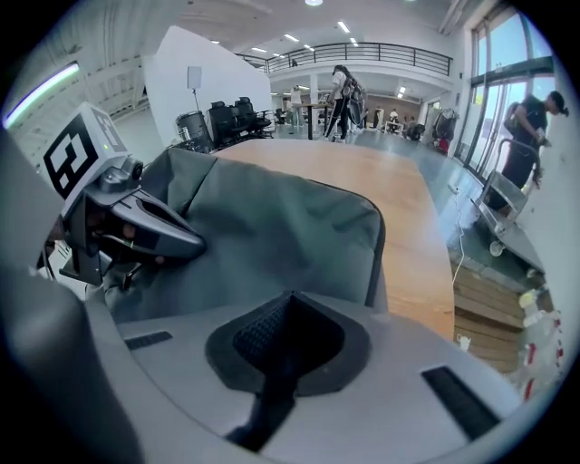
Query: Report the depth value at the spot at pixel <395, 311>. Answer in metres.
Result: 0.119 m
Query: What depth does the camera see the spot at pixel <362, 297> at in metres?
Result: 0.101 m
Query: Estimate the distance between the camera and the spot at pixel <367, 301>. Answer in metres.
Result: 0.099 m
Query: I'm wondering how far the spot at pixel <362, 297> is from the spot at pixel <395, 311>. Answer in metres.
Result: 0.070 m
